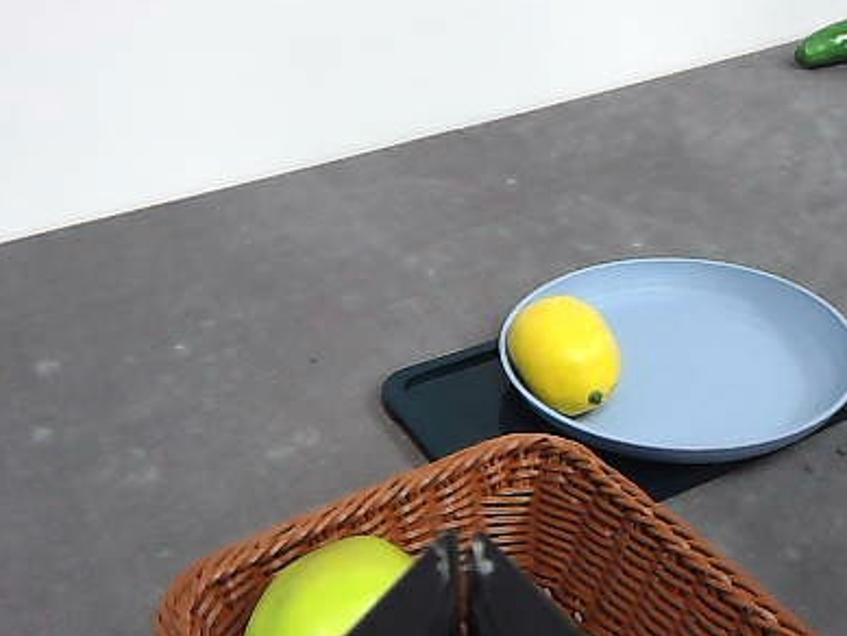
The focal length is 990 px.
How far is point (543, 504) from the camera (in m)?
0.444
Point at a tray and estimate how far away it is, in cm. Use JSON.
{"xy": [453, 399], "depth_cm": 57.2}
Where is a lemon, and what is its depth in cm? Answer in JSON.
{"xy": [560, 343], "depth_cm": 53.4}
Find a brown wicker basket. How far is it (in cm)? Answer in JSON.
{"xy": [671, 606], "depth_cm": 38.5}
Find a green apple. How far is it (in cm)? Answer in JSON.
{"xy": [332, 584], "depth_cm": 34.6}
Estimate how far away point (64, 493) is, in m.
0.518
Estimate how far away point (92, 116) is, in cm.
74.0
